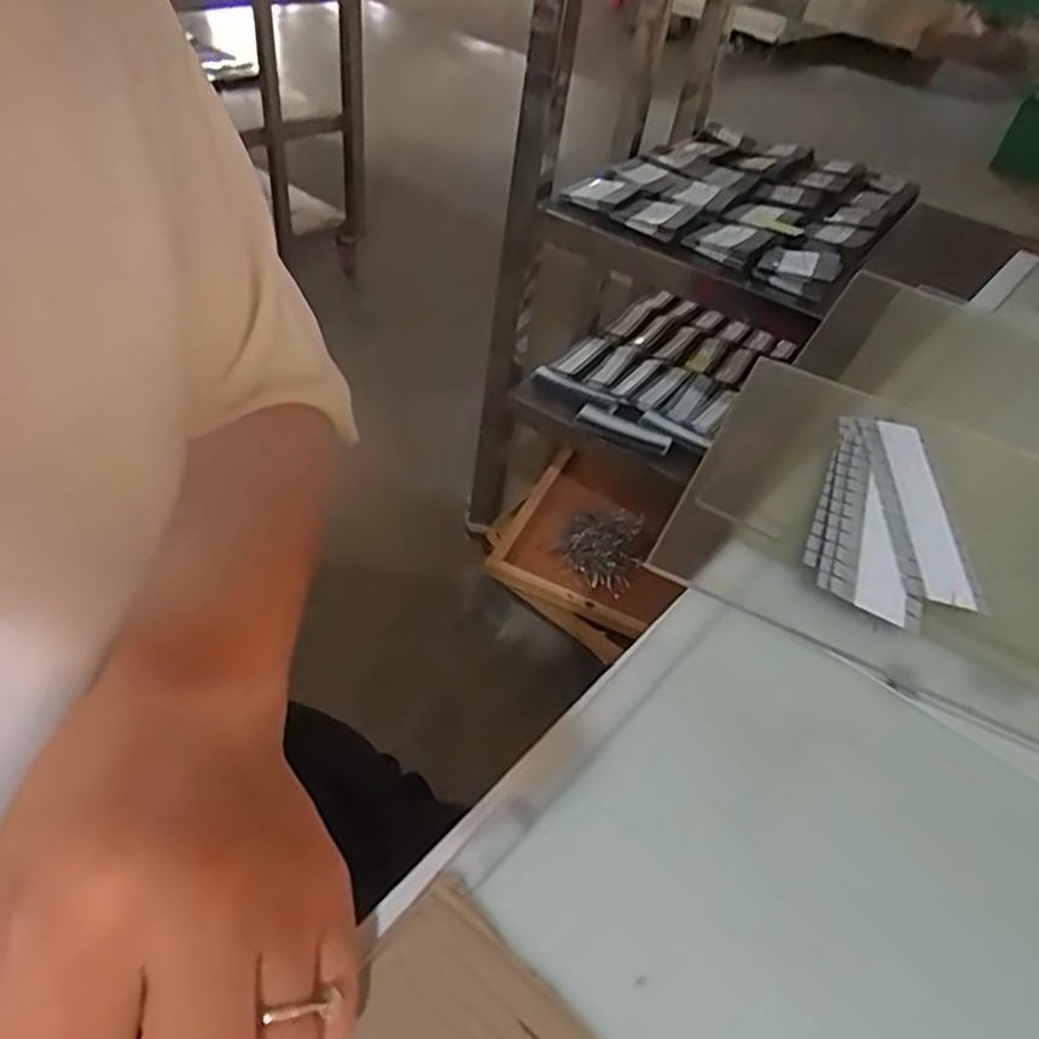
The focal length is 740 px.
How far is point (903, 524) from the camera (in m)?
0.340
